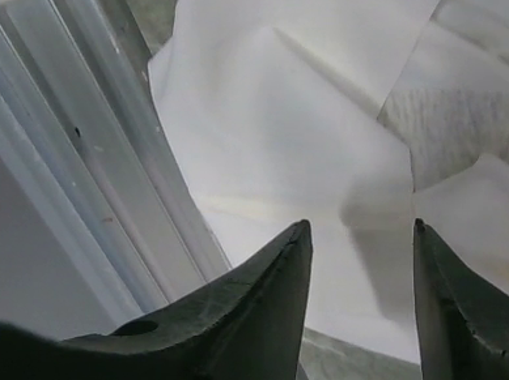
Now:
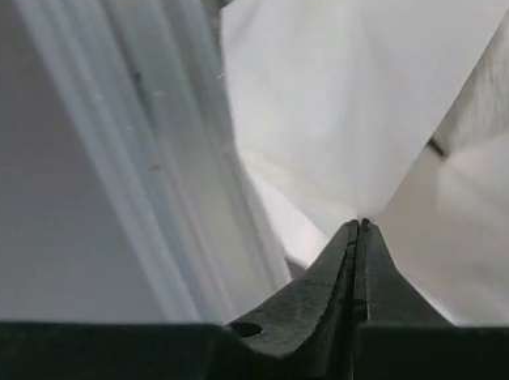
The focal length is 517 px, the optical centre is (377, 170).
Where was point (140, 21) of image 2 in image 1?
[69, 79]
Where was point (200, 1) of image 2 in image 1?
[126, 57]
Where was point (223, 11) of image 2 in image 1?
[148, 64]
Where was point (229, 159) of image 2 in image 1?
[178, 208]
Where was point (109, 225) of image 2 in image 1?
[70, 276]
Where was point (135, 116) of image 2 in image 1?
[79, 172]
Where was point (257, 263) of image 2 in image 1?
hidden
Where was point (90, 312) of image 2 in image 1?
hidden
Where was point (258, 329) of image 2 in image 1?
on the gripper
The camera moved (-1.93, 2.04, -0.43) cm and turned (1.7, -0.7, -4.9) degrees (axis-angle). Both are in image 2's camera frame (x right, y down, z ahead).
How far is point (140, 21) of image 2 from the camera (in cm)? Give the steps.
In image 1: (69, 79)
Lens distortion: small
Corrected for the turn = (69, 79) rotated by (-1.7, 0.7, 4.9) degrees = (87, 70)
Parallax in x = 87 - 140 = -53 px
Pixels from centre = 87 - 377 = -290 px
Depth = (focal length * move right - pixels from centre * move ahead) / parallax = (517 * (-1.93) - (-290) * (-0.43)) / (-53) = (-997.81 - 124.7) / (-53) = -1122.51 / (-53) = 21.2 cm
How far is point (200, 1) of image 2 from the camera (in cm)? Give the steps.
In image 1: (126, 57)
Lens distortion: small
Corrected for the turn = (126, 57) rotated by (-1.7, 0.7, 4.9) degrees = (145, 53)
Parallax in x = 145 - 200 = -55 px
Pixels from centre = 145 - 377 = -232 px
Depth = (focal length * move right - pixels from centre * move ahead) / parallax = (517 * (-1.93) - (-232) * (-0.43)) / (-55) = (-997.81 - 99.76) / (-55) = -1097.57 / (-55) = 20.0 cm
